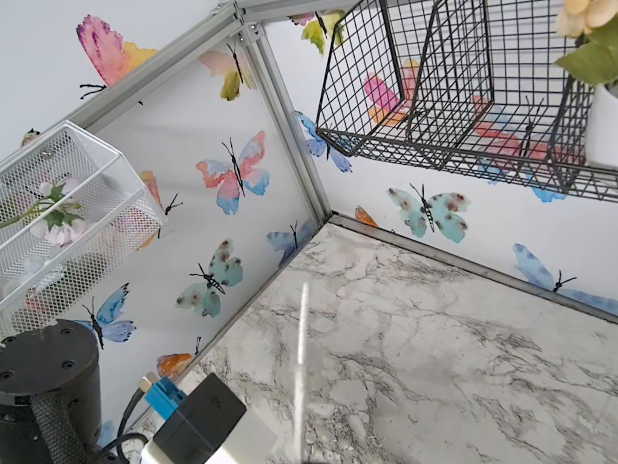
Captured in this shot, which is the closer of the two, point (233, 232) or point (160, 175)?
point (160, 175)

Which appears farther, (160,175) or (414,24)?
(160,175)

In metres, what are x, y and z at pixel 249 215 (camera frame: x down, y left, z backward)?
(-0.027, 0.116, -0.781)

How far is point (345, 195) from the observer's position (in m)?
0.811

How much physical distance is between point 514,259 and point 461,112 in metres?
0.239

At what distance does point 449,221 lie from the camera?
0.648 meters

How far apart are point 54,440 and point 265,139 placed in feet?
2.098

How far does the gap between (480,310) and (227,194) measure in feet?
1.488

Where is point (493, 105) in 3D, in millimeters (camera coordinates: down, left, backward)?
(-124, -197, -457)

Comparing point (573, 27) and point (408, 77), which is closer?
point (573, 27)

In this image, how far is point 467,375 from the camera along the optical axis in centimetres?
52.0

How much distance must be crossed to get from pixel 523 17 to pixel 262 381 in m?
0.528

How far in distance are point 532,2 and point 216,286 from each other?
1.999 ft

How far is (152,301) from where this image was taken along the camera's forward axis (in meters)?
0.687

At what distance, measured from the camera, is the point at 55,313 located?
16.55 inches

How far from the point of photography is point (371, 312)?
64.1 cm

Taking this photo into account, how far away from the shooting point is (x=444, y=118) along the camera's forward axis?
0.488 meters

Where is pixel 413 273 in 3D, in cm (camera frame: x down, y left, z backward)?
(6.5, -16.9, -66.9)

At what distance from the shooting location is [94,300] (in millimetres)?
619

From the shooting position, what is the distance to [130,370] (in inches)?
26.95

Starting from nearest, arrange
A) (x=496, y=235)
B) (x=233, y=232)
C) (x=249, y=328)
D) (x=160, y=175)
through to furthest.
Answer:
(x=496, y=235), (x=160, y=175), (x=249, y=328), (x=233, y=232)

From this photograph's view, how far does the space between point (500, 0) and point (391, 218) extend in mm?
393

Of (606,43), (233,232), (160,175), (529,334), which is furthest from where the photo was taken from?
(233,232)
